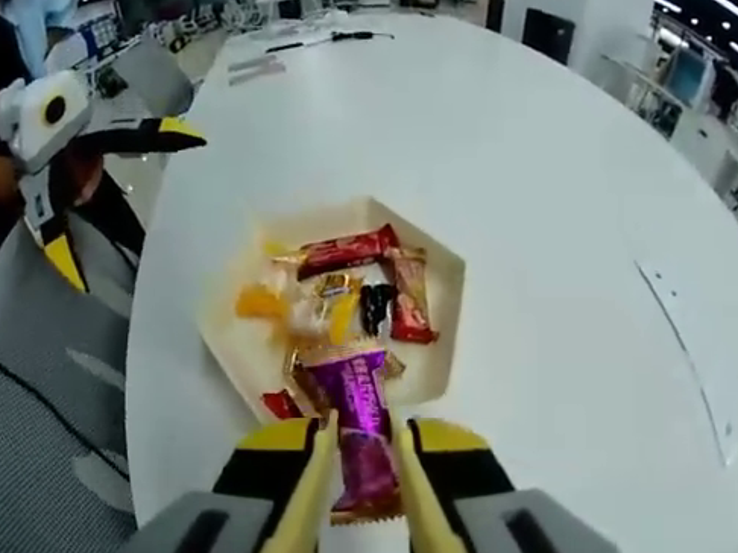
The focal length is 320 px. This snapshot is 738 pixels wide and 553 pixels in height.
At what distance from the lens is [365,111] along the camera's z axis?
0.48 meters

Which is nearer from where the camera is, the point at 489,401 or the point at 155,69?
the point at 489,401

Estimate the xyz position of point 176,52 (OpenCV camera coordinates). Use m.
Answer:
(-3.592, -4.235, 4.063)

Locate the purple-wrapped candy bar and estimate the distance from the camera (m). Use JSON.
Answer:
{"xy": [359, 432], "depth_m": 0.127}

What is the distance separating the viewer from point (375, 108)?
48.5cm

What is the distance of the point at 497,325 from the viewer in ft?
0.84

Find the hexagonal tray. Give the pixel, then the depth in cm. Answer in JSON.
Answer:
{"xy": [448, 318], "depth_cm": 23.6}

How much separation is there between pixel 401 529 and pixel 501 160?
17.24 inches

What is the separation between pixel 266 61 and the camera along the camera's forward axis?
689 mm

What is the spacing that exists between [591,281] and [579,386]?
12.1cm

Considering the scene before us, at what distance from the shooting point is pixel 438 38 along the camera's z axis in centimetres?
84.4

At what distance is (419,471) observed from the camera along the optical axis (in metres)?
0.07

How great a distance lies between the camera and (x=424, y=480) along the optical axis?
6.5 centimetres

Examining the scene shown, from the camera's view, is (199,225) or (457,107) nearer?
(199,225)

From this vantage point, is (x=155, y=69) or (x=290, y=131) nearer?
(x=290, y=131)

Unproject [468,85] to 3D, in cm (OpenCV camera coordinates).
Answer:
(21.0, -40.2, 56.2)

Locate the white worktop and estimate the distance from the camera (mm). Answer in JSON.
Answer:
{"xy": [570, 211], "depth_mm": 339}

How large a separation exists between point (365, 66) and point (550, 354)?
70.7 cm

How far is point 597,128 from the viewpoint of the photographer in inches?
19.56

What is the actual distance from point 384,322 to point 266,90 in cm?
57.8
